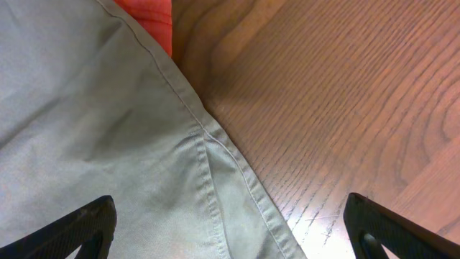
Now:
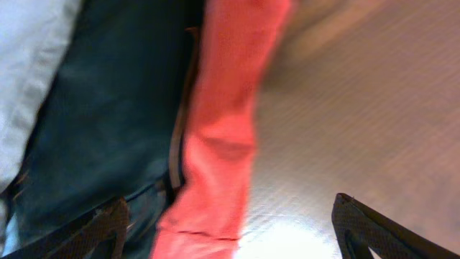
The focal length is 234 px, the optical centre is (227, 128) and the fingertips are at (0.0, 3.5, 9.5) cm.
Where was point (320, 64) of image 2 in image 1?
[246, 65]
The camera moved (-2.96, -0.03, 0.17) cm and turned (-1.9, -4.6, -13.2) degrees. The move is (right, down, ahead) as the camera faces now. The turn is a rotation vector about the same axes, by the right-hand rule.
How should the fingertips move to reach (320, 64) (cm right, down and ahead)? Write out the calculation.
Match in image 1: (246, 65)
Lens distortion: small
With the camera's turn undone = (246, 65) rotated by (1.9, 4.6, 13.2) degrees = (280, 64)
Parallax in x = 280 - 320 = -40 px
Pixels from centre = 280 - 227 = 53 px
Depth = (focal length * move right - pixels from centre * move ahead) / parallax = (234 * (-2.96) - 53 * 0.17) / (-40) = (-692.64 - 9.01) / (-40) = -701.65 / (-40) = 17.5 cm
Right of the camera = (x - centre x) * depth / focal length = (320 - 227) * 17.5 / 234 = 7.0 cm
Down from the camera = (y - centre y) * depth / focal length = (64 - 128) * 17.5 / 234 = -4.8 cm
From the fingertips = (right, down, depth) - fingertips = (7.0, -4.8, 17.5) - (0.0, 3.5, 9.5) = (7.0, -8.3, 8.0) cm
Would the fingertips close on that exact spot? no
